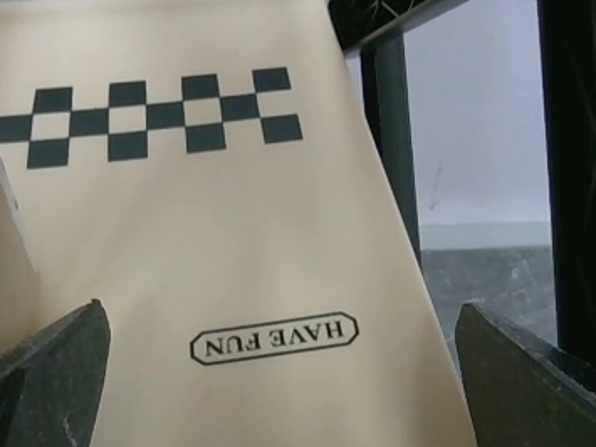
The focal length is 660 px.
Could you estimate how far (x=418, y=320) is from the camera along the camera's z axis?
16.7cm

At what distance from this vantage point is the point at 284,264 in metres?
0.178

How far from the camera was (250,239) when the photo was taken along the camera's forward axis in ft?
0.600

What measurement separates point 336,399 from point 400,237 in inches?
2.05

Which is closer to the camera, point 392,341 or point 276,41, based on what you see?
point 392,341

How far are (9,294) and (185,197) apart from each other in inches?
2.43

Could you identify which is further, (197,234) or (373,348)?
(197,234)

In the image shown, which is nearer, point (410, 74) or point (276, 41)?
point (276, 41)

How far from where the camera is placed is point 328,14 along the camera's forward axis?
250 millimetres

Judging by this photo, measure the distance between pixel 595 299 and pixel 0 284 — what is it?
12.2 cm

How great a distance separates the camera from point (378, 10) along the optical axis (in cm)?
21.6

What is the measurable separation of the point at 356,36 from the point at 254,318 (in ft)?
0.402

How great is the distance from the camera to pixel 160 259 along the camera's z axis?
178 mm

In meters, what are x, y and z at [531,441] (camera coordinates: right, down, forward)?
(0.038, 0.035, 0.106)

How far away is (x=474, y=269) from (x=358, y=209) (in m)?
0.295

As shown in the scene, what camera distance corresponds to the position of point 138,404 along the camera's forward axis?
0.495 feet

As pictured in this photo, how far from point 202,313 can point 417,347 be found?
0.055 m

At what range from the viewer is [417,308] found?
16.9cm

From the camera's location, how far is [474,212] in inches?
19.18

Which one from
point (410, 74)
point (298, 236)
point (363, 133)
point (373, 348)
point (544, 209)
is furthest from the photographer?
point (544, 209)

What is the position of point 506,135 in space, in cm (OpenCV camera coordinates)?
(13.8, -5.8, 43.8)

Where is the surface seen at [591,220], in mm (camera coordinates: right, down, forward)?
(56, 0, 125)

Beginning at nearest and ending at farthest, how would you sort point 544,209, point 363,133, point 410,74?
point 363,133, point 410,74, point 544,209
